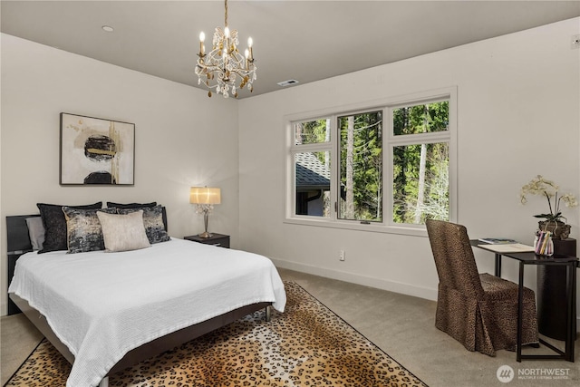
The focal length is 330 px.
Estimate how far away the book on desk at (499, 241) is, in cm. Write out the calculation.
Edges: (478, 240), (515, 241)
Physical size ~ 32.6 cm
Size in the image = sqrt((515 - 478)**2 + (241 - 240)**2) = 37 px
Distance from the camera = focal length * physical size / size in the image = 330 * 32.6 / 37 = 290.8 cm
